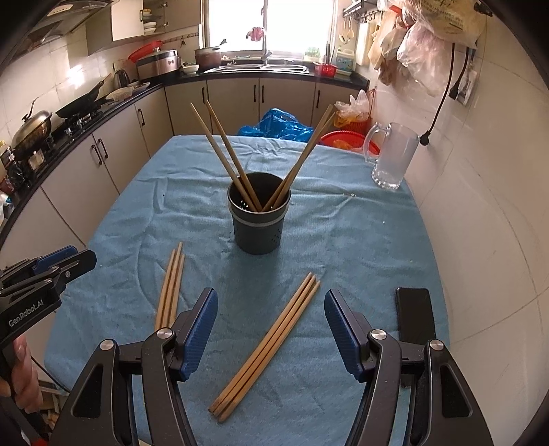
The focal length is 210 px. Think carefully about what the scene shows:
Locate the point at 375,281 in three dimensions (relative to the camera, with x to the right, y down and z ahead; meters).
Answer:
(0.168, 0.070, 0.302)

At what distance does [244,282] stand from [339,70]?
1.735 m

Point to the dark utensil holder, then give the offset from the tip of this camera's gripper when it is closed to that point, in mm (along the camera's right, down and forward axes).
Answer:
(258, 220), offset (-16, -57, 125)

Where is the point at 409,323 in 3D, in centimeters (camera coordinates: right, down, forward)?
(21.0, 13.1, 24.8)

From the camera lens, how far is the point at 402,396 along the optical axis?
18.6cm

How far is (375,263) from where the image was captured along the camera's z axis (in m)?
0.320

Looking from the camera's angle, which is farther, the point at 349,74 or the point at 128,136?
the point at 349,74

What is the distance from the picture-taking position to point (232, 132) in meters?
1.419

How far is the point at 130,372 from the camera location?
61 millimetres

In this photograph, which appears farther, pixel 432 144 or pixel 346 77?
pixel 346 77

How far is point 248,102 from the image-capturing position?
1.213 m

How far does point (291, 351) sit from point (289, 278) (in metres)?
0.106

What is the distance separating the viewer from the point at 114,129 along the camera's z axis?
32.07 inches

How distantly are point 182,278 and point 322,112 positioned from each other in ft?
4.495

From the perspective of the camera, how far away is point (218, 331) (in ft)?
0.818

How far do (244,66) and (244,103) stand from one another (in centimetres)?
40.6

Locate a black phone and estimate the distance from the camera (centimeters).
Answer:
[415, 312], 25.7 centimeters

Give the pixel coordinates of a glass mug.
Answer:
[393, 158]

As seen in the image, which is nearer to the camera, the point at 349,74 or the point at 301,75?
the point at 301,75

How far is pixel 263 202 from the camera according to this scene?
30.5 cm
